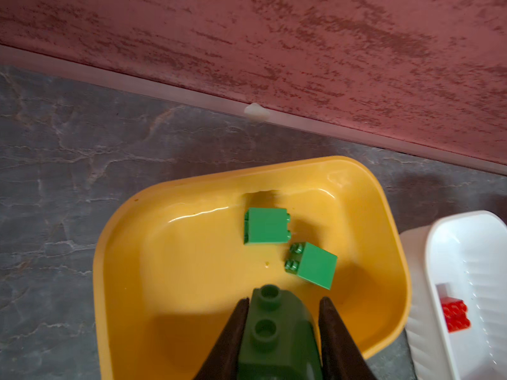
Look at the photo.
Query: distance from camera to the green brick @ (310, 263), in metres? Number only.
Result: 0.210
Query: Compute the real length of the green brick @ (310, 263). Measure in metres. Number only.
Result: 0.047
Query: What's the depth of the white tub in this frame, in metres? Number only.
Result: 0.319
